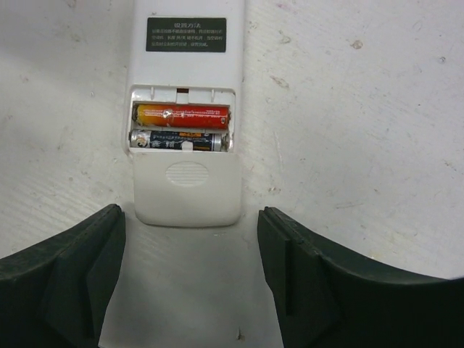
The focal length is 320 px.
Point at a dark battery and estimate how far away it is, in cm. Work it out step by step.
Pixel: (149, 139)
Endpoints: (130, 138), (226, 143)
Apparent span = sqrt((226 - 130)^2 + (143 - 138)^2) = 96 px
Real span ≈ 4.4 cm
Distance from the camera = focal length * real span / apparent span = 320 * 4.4 / 96 = 14.7 cm
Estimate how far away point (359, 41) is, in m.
0.161
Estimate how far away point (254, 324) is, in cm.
14.8
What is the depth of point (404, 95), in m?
0.157
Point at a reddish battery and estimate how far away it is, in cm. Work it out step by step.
Pixel: (158, 115)
Endpoints: (133, 113), (228, 118)
Apparent span = sqrt((228 - 133)^2 + (118 - 113)^2) = 95 px
Real span ≈ 4.4 cm
Distance from the camera = focal length * real span / apparent span = 320 * 4.4 / 95 = 14.8 cm
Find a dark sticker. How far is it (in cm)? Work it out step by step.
Pixel: (175, 34)
Endpoints: (147, 34), (225, 34)
Apparent span = 225 - 147 = 78 px
Real span ≈ 3.6 cm
Distance from the camera = focal length * real span / apparent span = 320 * 3.6 / 78 = 14.8 cm
